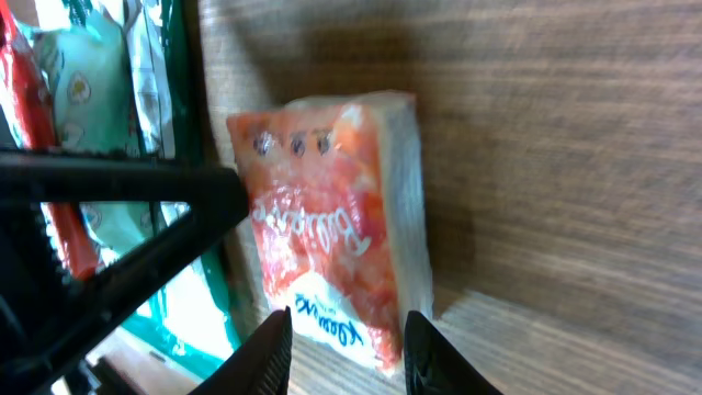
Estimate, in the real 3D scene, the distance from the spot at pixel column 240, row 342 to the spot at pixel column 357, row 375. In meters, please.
My estimate is 0.073 m.
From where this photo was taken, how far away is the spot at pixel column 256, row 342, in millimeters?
The camera is 72 mm from the spot at pixel column 256, row 342.
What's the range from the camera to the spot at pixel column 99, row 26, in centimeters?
Roughly 14.5 cm.
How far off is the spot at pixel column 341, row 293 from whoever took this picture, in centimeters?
Roughly 9.4 cm.
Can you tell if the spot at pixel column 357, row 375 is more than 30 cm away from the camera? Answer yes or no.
no
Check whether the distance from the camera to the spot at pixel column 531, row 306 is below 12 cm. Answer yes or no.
yes
